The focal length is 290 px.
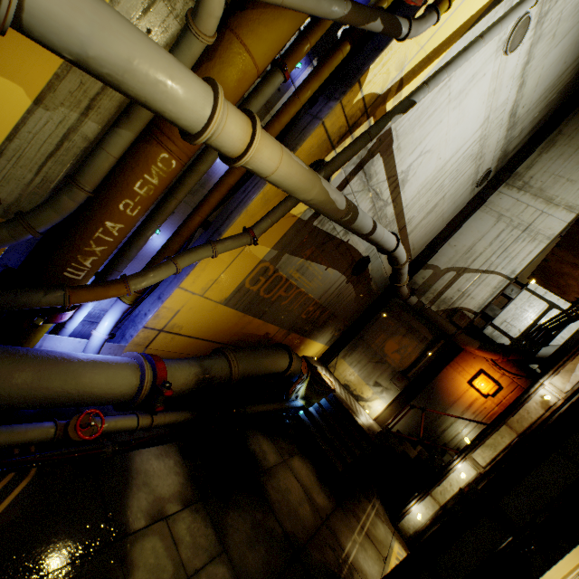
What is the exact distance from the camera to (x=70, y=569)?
2945 millimetres

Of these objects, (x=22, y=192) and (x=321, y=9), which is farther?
(x=321, y=9)

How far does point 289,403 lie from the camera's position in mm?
9383

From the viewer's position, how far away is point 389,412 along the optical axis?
11.8 meters

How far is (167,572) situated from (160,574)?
0.34 ft

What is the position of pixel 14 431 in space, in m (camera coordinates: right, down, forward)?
(-3.09, 1.60, 3.26)

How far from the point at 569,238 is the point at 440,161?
4.09 m

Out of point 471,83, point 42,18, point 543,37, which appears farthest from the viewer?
point 543,37

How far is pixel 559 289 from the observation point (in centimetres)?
797

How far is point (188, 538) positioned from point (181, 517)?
29 centimetres

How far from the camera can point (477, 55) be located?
6.73m

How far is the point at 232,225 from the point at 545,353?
446 inches

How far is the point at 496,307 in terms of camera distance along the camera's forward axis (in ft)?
36.7

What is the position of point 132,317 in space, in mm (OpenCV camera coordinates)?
(-3156, 555, 5820)

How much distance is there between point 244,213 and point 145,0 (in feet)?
9.79

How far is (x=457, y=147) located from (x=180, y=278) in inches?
357

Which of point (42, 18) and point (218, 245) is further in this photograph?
point (218, 245)

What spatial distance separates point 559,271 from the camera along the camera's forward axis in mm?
7379

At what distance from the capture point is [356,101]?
539 cm

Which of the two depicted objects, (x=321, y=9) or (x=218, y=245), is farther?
(x=218, y=245)

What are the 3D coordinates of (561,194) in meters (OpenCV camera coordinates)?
(10.83, -3.77, 11.53)

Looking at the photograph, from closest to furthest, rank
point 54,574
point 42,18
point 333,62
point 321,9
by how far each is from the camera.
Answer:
1. point 42,18
2. point 54,574
3. point 321,9
4. point 333,62

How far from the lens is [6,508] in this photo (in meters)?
2.96
